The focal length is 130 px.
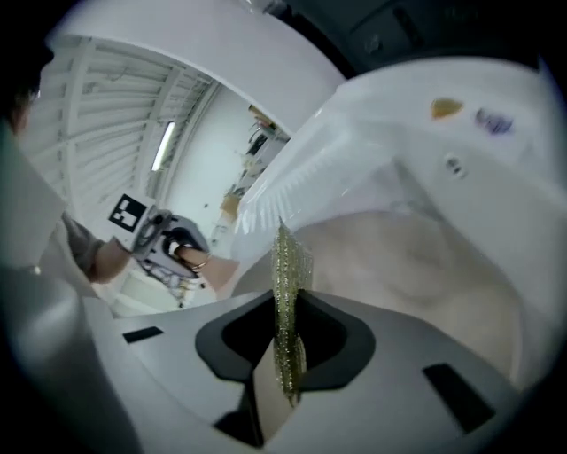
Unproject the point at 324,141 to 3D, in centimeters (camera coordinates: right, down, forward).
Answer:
(9.4, -20.5, 28.7)

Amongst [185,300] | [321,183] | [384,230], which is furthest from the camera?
[185,300]

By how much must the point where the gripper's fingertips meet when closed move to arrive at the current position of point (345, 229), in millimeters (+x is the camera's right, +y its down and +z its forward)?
(99, -48, 91)

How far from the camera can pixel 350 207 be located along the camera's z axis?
19.2 cm

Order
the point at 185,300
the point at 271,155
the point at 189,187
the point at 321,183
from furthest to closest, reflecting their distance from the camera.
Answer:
the point at 189,187
the point at 185,300
the point at 271,155
the point at 321,183

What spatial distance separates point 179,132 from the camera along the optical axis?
257.3 centimetres

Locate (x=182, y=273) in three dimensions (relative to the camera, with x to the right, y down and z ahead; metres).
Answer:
(-0.177, 0.081, 0.188)

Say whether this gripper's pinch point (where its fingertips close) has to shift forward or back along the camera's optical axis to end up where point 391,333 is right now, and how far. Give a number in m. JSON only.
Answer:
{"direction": "back", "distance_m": 0.067}

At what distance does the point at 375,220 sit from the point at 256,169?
0.674 metres

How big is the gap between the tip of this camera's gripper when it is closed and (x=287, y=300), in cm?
1.8

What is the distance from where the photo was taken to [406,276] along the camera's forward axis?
138mm

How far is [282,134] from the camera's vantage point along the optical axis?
1.977ft

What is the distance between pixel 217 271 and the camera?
16.8 centimetres

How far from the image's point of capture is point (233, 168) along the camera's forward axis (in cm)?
371.1

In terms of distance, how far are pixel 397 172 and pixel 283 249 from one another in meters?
0.193

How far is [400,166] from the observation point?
147mm

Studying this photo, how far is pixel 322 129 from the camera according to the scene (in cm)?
27.7

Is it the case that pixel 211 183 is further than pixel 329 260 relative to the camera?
Yes

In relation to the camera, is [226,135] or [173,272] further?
[226,135]

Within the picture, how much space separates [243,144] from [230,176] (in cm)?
108.9

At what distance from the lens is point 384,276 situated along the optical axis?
0.156m

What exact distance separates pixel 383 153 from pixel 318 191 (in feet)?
0.414

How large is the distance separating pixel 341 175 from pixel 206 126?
164.62 inches

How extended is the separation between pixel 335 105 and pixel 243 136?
3780 mm

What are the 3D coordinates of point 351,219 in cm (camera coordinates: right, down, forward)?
(10.1, -1.0, 19.4)

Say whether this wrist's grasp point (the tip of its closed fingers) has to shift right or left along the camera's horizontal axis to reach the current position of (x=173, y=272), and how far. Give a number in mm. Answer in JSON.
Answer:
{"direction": "left", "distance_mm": 187}
